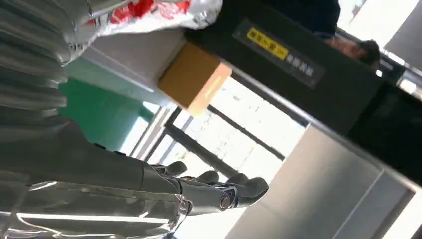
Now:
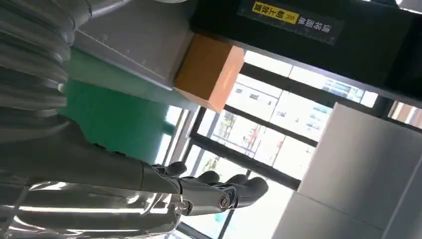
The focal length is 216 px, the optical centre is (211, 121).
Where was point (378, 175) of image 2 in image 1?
[331, 195]
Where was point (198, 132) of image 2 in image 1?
[174, 123]
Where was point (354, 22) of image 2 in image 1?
[334, 72]
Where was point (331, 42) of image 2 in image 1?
[311, 85]
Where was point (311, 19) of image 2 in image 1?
[298, 59]
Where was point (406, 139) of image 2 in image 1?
[361, 168]
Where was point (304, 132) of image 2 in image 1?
[274, 143]
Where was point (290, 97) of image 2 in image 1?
[270, 108]
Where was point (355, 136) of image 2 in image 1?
[319, 157]
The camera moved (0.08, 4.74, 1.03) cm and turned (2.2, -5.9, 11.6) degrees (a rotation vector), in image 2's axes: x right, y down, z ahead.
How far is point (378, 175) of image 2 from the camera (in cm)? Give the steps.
Same point in image 1: (331, 195)
Lens distortion: small
Without the rotation = (331, 195) rotated by (-2.2, 5.9, -11.6) degrees = (378, 180)
Shift in y = 180 - 175 = 5 px, too small to triangulate
Estimated depth: about 177.6 cm
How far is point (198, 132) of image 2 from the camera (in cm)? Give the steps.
Same point in image 1: (174, 123)
Lens distortion: small
Without the rotation = (174, 123) rotated by (-2.2, 5.9, -11.6) degrees = (198, 136)
Shift in y = 136 - 132 = 4 px, too small to triangulate
Estimated depth: about 232.1 cm
